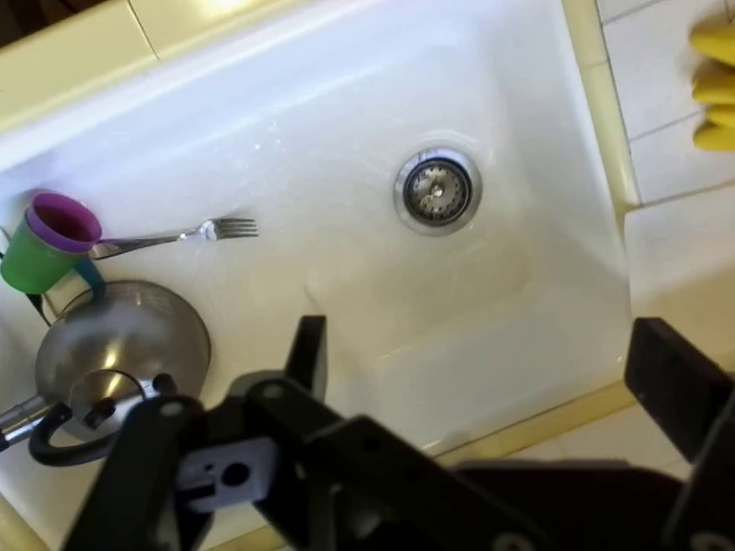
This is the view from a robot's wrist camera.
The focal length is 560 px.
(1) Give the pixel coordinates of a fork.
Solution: x=212, y=230
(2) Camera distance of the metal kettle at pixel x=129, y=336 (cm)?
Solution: 62.3
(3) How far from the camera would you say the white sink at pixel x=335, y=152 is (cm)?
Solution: 66.6
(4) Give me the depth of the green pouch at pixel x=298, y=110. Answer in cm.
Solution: Not in the image.
